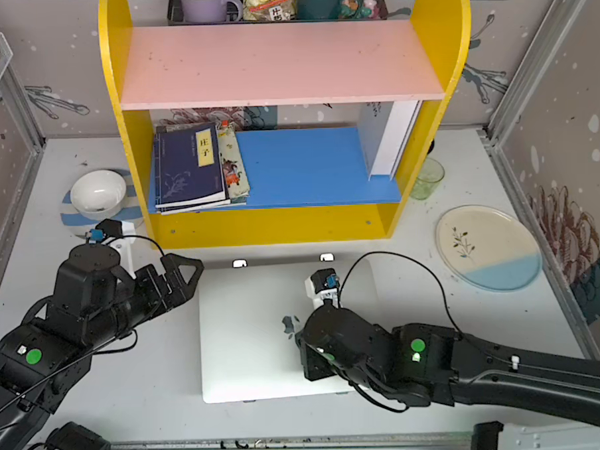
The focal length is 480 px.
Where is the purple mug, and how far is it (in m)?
(206, 0), 0.826 m
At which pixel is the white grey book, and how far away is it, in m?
(397, 133), 0.861 m
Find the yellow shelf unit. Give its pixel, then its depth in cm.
(267, 113), 124.8 cm
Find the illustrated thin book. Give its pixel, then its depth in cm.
(236, 180), 94.1 cm
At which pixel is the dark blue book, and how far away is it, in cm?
(188, 174), 92.9 cm
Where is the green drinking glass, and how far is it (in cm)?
(430, 174), 110.5 cm
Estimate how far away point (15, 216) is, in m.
1.146
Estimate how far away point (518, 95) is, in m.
1.160
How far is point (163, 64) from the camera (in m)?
0.770
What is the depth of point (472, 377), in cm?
50.1
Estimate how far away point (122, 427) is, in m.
0.797
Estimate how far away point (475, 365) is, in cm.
51.0
